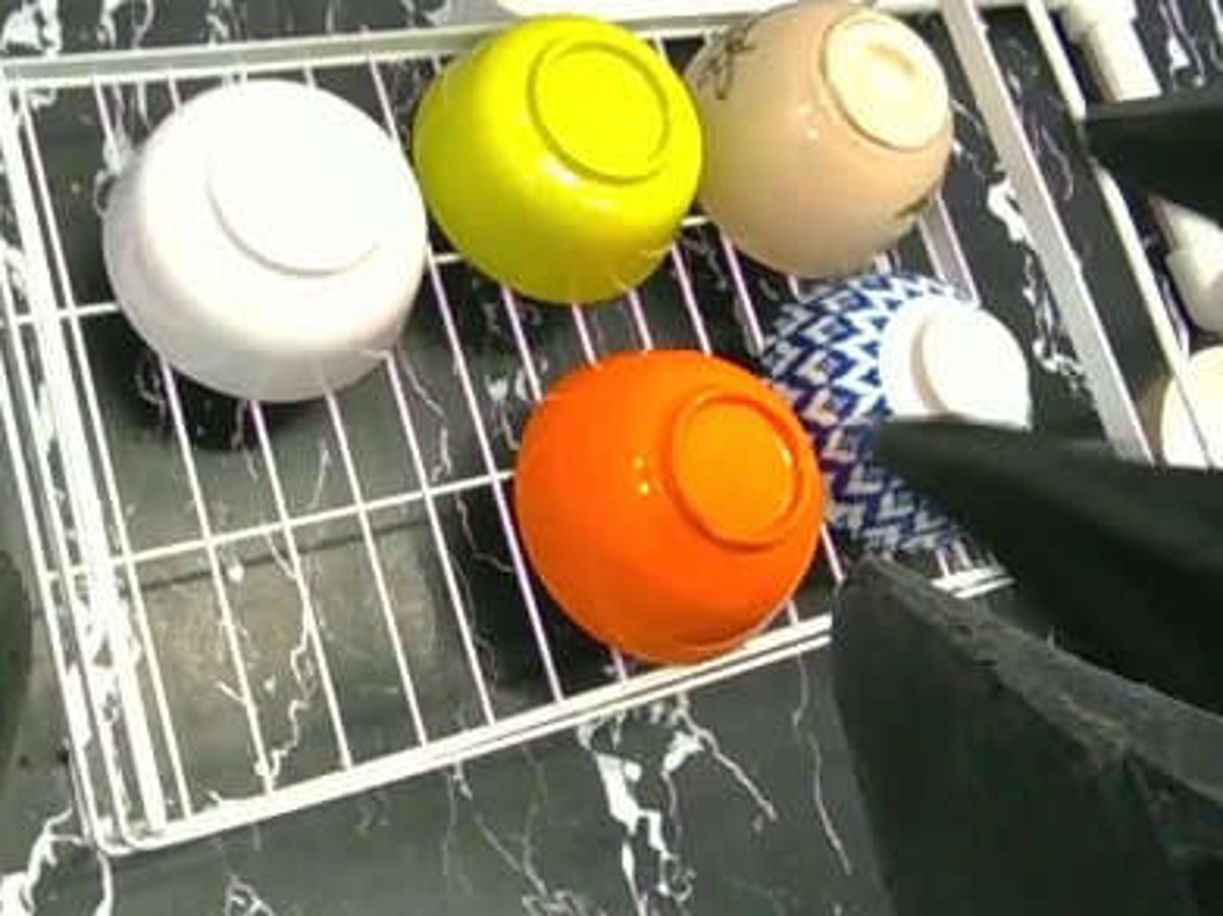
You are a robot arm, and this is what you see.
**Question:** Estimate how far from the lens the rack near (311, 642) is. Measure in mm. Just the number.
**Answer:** 486

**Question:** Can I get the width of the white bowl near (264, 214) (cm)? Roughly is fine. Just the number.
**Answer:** 10

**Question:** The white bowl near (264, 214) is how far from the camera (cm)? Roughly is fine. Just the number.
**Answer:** 42

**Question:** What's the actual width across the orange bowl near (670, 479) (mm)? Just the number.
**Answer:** 105

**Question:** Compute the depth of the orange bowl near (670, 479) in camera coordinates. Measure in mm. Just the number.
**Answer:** 444

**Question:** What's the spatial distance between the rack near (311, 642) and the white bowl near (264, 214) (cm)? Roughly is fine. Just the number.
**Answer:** 16

